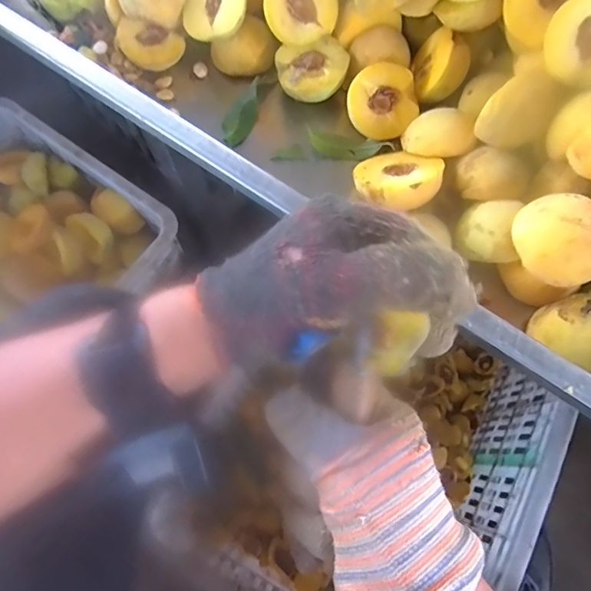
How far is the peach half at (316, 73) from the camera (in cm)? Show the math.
Endpoints: (274, 64), (349, 64)
Physical size ≈ 7.3 cm
Apparent size = 349 - 274 = 75 px
Focal length ≈ 450 px
Distance from the camera = focal length · physical size / apparent size = 450 · 7.3 / 75 = 43.8 cm
